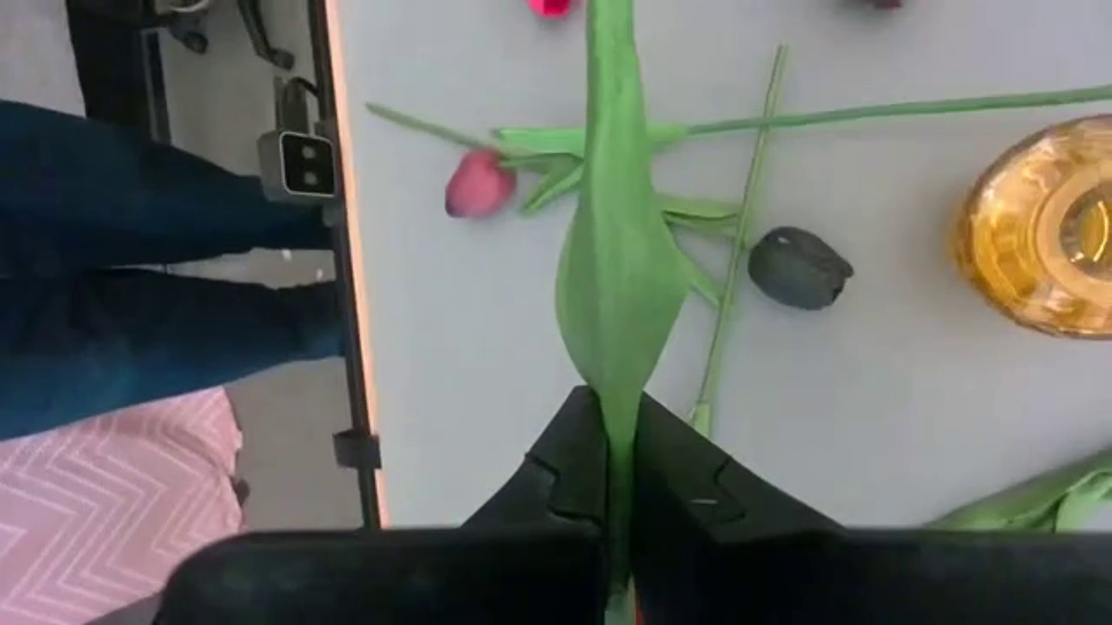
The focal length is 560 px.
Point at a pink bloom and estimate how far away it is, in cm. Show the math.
Location: (483, 183)
Edge pixels: (449, 184), (515, 184)
Size in the image = 515 − 449 = 66 px
Physical size ≈ 4.0 cm
Distance from the camera = focal length × physical size ÷ size in the image = 560 × 4.0 ÷ 66 = 33.9 cm
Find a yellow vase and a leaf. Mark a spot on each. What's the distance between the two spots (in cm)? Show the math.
Yellow vase: at (1032, 235), depth ≈ 17.0 cm
Leaf: at (622, 287), depth ≈ 8.5 cm
Offset across the image ≈ 13.8 cm
Depth offset = 17.0 − 8.5 = 8.5 cm
Straight-line distance = √(offset across the image² + depth offset²) = √(13.8² + 8.5²) = 16.2 cm
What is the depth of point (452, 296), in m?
0.387
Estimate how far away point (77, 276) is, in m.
0.651
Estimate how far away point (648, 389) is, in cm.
33.0
